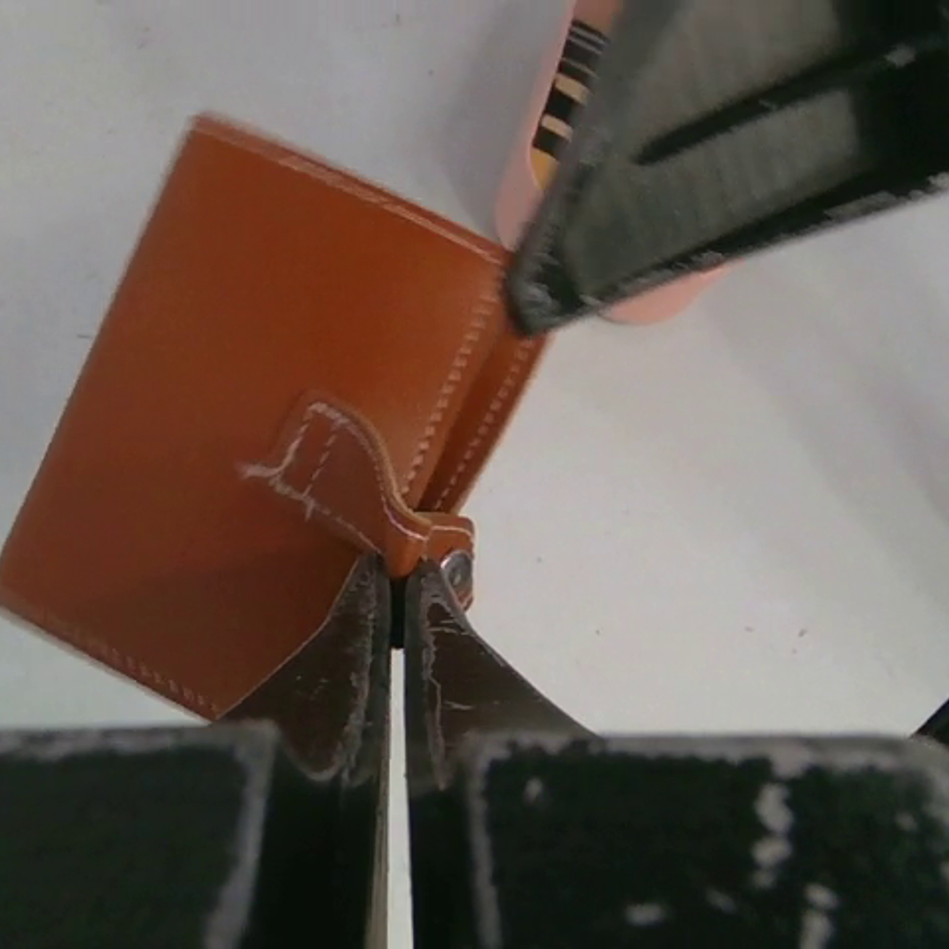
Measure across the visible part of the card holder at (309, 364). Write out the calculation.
True span ≈ 10.1 cm
Edge pixels: (171, 699), (393, 196)
Apparent span = √((393 - 171)² + (699 - 196)²) = 550 px
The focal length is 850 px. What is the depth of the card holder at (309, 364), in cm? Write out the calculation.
Distance from the camera = focal length · true span / apparent span = 850 · 10.1 / 550 = 15.6 cm
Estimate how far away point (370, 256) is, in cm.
15.9
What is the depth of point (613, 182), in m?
0.153
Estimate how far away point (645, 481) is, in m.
0.343
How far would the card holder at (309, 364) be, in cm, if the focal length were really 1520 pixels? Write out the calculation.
Distance from the camera = focal length · true span / apparent span = 1520 · 10.1 / 550 = 27.9 cm
